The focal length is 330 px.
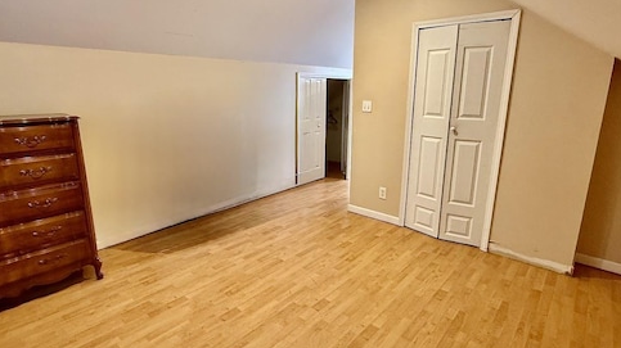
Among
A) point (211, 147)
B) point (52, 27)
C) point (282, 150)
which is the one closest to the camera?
point (52, 27)

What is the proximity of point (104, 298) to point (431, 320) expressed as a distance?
208 centimetres

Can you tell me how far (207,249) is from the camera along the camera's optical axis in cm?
288

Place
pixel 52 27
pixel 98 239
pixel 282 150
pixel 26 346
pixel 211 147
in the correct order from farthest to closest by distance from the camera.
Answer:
1. pixel 282 150
2. pixel 211 147
3. pixel 98 239
4. pixel 52 27
5. pixel 26 346

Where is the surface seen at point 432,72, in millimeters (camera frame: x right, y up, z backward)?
(1058, 883, -2824)

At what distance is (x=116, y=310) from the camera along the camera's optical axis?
6.95ft

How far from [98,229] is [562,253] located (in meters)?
3.67

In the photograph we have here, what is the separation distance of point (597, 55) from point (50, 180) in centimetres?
362

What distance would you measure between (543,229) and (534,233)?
0.23 feet

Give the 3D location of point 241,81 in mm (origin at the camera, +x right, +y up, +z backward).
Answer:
(-773, 1041, -3692)

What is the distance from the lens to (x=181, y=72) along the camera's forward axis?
316 cm

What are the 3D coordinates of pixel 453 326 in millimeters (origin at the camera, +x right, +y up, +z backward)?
(838, -893, -1968)

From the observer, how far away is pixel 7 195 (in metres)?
2.00

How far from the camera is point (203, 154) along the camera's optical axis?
3.54 metres

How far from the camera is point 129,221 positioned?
9.97 feet

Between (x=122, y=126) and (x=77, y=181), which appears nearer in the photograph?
(x=77, y=181)

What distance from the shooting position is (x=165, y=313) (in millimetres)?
2082

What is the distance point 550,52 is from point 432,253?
174 cm

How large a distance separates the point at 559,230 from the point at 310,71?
3.28 metres

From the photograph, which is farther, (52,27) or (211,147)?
(211,147)

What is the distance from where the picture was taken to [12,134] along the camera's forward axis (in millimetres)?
1956

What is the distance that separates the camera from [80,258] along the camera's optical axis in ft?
7.61

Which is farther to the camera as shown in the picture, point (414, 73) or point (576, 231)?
point (414, 73)
